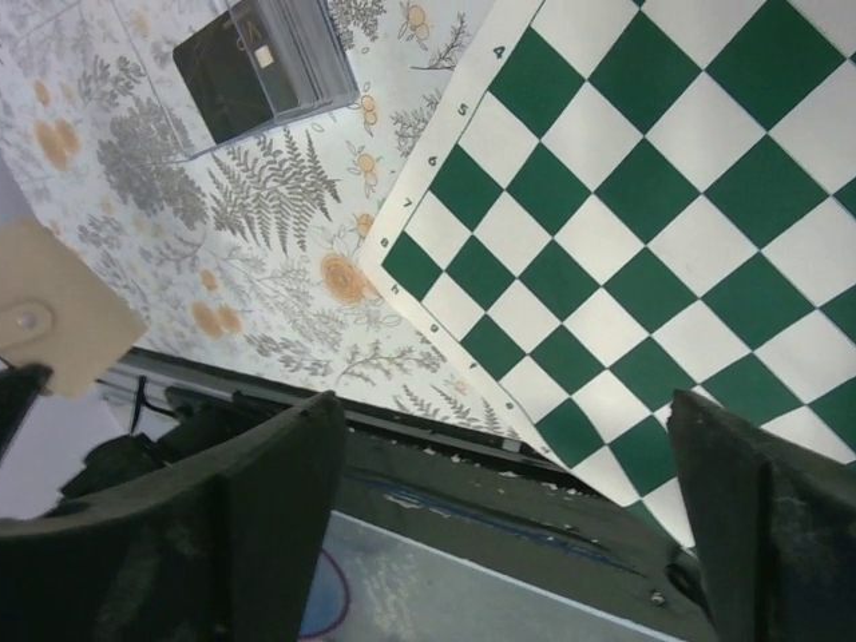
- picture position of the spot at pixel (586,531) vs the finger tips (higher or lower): lower
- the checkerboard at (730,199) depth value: 26 cm
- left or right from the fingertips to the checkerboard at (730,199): right
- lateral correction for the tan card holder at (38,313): left
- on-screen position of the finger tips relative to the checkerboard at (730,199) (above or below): below
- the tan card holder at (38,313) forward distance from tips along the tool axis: 16 cm
